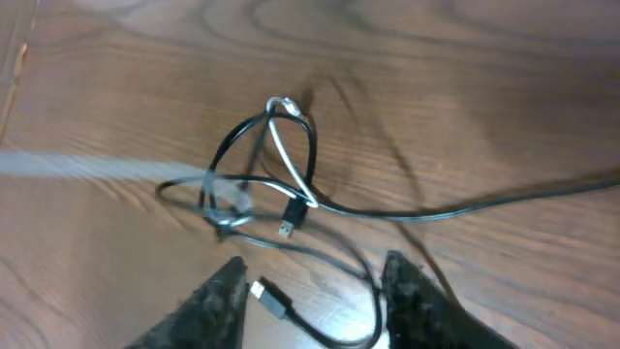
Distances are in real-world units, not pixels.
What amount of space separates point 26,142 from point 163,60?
39.4cm

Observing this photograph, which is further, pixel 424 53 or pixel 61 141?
pixel 61 141

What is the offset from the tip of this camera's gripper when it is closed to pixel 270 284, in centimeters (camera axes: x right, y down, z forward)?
(-3.3, 6.6, 18.9)

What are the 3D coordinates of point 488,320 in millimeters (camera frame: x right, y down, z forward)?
(117, 95, 200)

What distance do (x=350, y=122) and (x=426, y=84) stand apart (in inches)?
2.61

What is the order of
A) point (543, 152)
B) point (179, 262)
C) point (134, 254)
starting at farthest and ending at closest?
point (134, 254), point (179, 262), point (543, 152)

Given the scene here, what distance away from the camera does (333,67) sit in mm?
283

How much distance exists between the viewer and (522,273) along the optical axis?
0.641 feet

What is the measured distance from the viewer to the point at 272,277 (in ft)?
0.931

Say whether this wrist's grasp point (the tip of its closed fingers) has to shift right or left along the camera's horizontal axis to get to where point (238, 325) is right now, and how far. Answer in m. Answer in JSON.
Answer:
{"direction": "left", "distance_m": 0.019}

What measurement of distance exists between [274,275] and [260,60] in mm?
215

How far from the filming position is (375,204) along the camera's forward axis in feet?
0.811

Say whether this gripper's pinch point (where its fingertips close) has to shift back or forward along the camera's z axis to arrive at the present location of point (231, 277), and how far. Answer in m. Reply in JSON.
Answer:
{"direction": "back", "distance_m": 0.017}

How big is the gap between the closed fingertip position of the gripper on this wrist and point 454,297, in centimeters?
16.2

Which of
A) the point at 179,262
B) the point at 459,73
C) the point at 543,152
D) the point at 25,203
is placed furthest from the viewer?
the point at 25,203

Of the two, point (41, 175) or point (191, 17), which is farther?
point (41, 175)

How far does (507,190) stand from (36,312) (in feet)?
2.131

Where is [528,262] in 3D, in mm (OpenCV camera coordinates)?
(138, 56, 195)

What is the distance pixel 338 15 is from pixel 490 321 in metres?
0.270

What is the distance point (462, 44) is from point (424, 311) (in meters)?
0.227

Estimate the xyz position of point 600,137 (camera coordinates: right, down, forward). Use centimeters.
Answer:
(17.5, -2.1, 18.6)

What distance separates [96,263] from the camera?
1.390 feet

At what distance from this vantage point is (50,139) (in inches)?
21.33

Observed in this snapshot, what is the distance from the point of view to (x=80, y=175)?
1.553ft

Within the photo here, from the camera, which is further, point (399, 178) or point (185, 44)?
point (185, 44)

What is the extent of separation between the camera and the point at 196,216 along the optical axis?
0.341 m

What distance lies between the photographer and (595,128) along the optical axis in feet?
0.616
